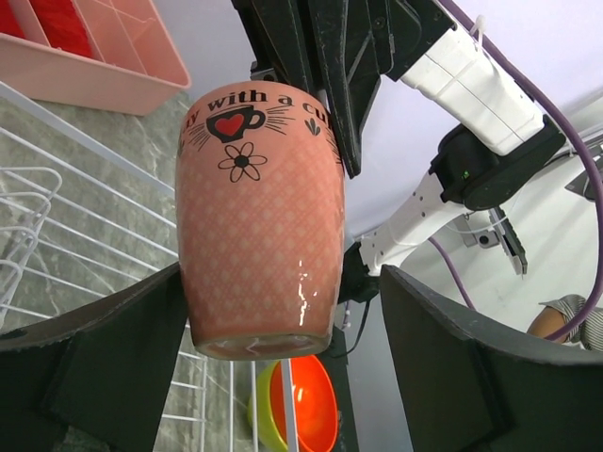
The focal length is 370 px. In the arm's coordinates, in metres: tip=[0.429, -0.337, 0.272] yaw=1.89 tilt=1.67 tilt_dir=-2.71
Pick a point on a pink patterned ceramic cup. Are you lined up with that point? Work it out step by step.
Pink patterned ceramic cup: at (260, 169)
Where the gripper would land if lowered straight down: (15, 421)
Error right in the picture ≈ -0.041 m (measured in the arm's xy plane; from this camera angle, the point appears right of the landing spot)
Error up in the picture ≈ 0.002 m
Picture right, in the arm's axes = (cos(yaw), sin(yaw)) = (cos(1.89), sin(1.89)) = (-0.314, 0.949)
Picture up, in the arm's axes = (-sin(yaw), cos(yaw)) = (-0.949, -0.314)
Move = error right * picture right + error up * picture up = -0.041 * (-0.314, 0.949) + 0.002 * (-0.949, -0.314) = (0.011, -0.040) m
Target = tip + move = (0.429, -0.337) + (0.011, -0.040) = (0.440, -0.377) m
Length of the move = sqrt(0.011^2 + (-0.040)^2) = 0.041 m
Lined up (within 0.02 m)? 0.041 >= 0.02, so no
